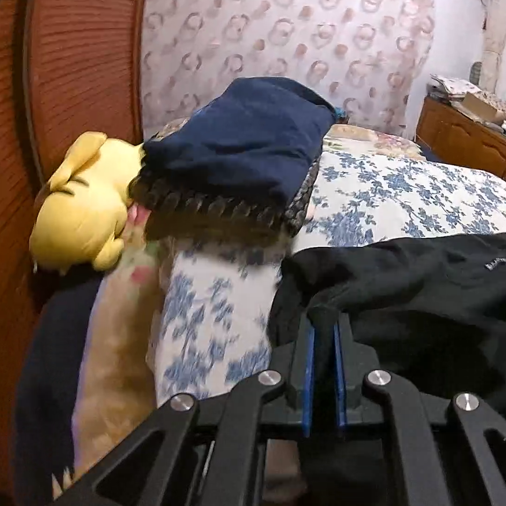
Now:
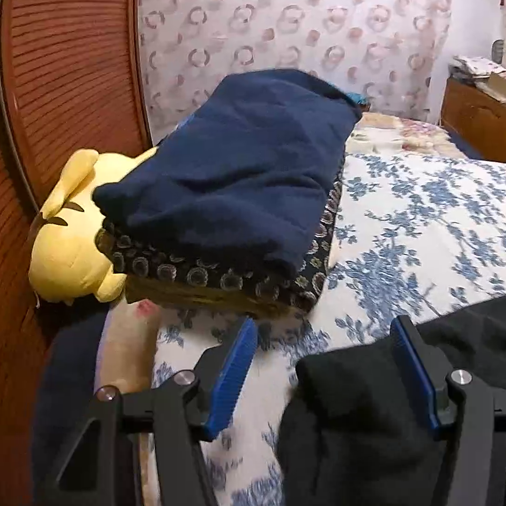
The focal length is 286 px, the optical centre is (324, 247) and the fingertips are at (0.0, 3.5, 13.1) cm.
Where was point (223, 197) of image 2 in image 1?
[239, 157]
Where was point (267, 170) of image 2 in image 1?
[269, 145]
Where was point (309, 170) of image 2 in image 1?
[298, 147]
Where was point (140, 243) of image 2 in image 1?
[173, 185]
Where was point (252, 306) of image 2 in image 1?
[250, 237]
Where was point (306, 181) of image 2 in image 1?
[296, 154]
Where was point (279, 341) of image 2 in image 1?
[269, 261]
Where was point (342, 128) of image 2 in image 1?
[323, 126]
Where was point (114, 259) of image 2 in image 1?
[147, 200]
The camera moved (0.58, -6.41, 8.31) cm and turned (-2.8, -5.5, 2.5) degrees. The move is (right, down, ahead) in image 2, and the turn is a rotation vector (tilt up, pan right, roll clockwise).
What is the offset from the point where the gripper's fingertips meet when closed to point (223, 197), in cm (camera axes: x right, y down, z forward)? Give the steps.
In image 1: (239, 157)
Lens distortion: too large to triangulate
Estimated depth ~ 17.2 cm
Right of the camera ~ -6.4 cm
Down from the camera ~ -3.1 cm
From the fingertips = (right, down, depth) - fingertips = (-6.4, -3.1, 17.2) - (0.0, 3.5, 13.1) = (-6.4, -6.6, 4.1) cm
If I closed now, would that point be between the fingertips? no
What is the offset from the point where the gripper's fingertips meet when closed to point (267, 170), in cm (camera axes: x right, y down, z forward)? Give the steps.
In image 1: (269, 145)
Lens distortion: too large to triangulate
Estimated depth ~ 19.8 cm
Right of the camera ~ -4.1 cm
Down from the camera ~ -5.5 cm
From the fingertips = (right, down, depth) - fingertips = (-4.1, -5.5, 19.8) - (0.0, 3.5, 13.1) = (-4.1, -9.0, 6.7) cm
If I closed now, would that point be between the fingertips? no
